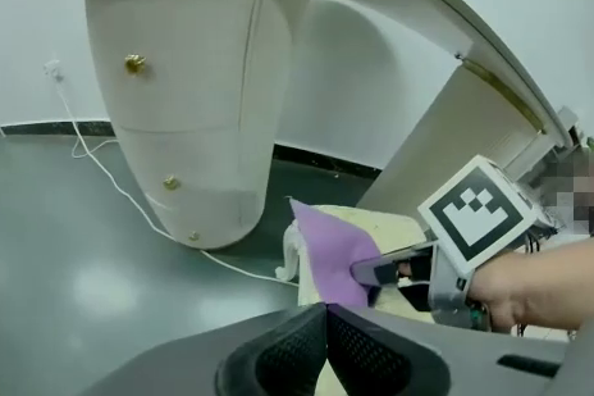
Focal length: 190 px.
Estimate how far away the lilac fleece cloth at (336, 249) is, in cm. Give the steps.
Physical size ≈ 8.5 cm
Edges: (309, 258), (372, 239)
Size in pixels = √((372 − 309)² + (258 − 239)²) = 66 px
Depth = focal length × physical size / size in pixels = 190 × 8.5 / 66 = 24.5 cm
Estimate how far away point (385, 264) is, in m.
0.184
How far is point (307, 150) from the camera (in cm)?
93.0
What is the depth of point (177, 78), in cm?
18.3
